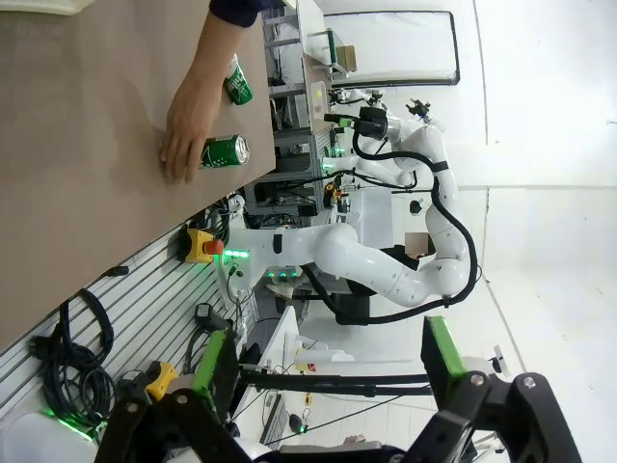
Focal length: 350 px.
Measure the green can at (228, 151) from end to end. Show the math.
True size: about 7.9 cm
Edges: (202, 154), (248, 149)
Size in pixels = sqrt((248 - 202)^2 + (154 - 149)^2) = 46 px
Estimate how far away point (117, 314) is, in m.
0.601
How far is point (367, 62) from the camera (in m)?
3.850
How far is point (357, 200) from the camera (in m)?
3.012
